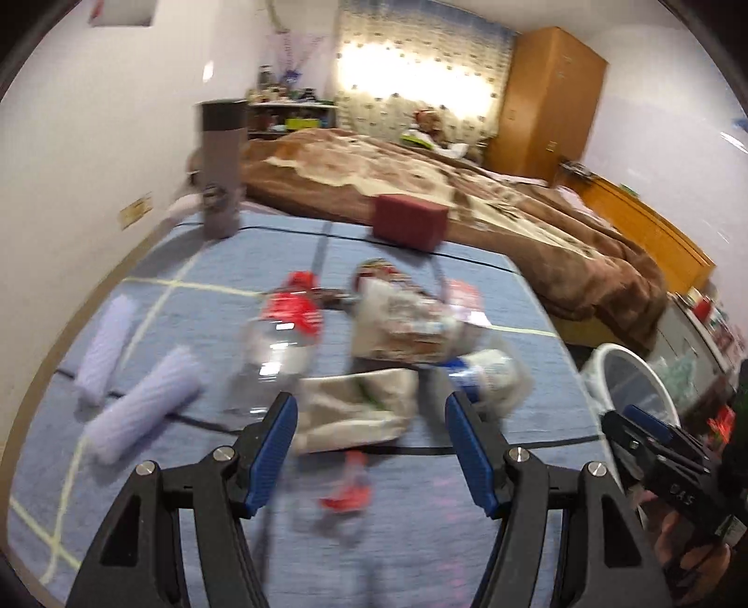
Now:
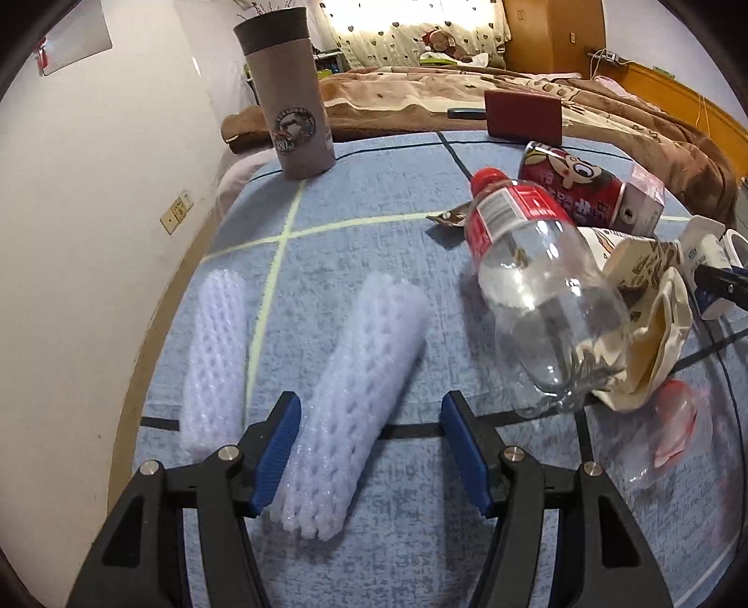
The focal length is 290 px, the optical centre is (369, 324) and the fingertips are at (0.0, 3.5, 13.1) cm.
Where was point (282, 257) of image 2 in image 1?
[166, 297]
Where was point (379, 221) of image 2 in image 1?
[229, 291]
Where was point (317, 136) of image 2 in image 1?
[227, 210]
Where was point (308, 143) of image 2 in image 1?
[219, 213]
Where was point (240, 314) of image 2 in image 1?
[126, 327]
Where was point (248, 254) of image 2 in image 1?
[148, 288]
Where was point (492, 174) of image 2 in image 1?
[299, 278]
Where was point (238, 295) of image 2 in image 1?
[128, 315]
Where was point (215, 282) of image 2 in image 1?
[121, 302]
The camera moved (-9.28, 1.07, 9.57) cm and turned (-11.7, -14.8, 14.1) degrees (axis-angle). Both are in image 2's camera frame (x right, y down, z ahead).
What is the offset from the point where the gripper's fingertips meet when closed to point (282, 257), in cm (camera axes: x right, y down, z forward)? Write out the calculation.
Same point in image 1: (166, 297)
Lens distortion: too large to triangulate
Estimated depth ≈ 20.2 cm
Right of the camera ≈ -6.4 cm
Down from the camera ≈ -4.9 cm
Offset = (right, down, depth) - fingertips = (-6.4, -4.9, 20.2) - (0.0, 3.5, 13.1) = (-6.4, -8.4, 7.1) cm
Is that point where the fingertips would close? no
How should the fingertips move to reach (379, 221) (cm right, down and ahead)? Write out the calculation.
Same point in image 1: (229, 291)
Lens distortion: too large to triangulate
Estimated depth ≈ 20.6 cm
Right of the camera ≈ 0.7 cm
Down from the camera ≈ -7.7 cm
Offset = (right, down, depth) - fingertips = (0.7, -7.7, 20.6) - (0.0, 3.5, 13.1) = (0.7, -11.2, 7.5) cm
Is that point where the fingertips would close? no
